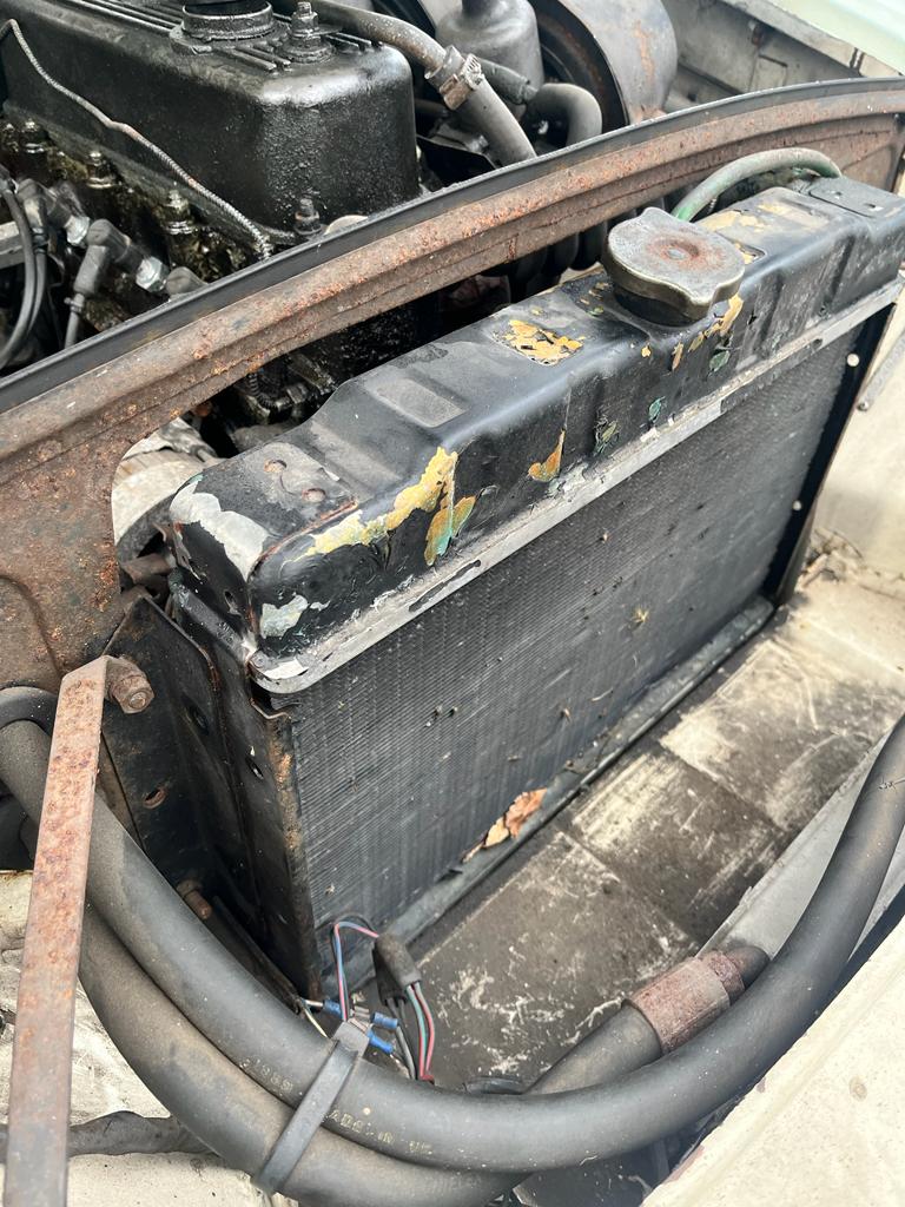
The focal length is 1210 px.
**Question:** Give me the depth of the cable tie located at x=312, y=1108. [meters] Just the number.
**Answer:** 0.470

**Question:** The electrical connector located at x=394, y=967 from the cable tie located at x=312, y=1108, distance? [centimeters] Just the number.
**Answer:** 13.6

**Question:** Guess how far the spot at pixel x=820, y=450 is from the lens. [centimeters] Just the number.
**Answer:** 79.0

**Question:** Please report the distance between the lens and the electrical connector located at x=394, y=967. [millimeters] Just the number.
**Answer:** 603

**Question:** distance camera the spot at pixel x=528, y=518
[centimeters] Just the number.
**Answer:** 53.3

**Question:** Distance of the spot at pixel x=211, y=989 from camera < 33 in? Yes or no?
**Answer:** yes

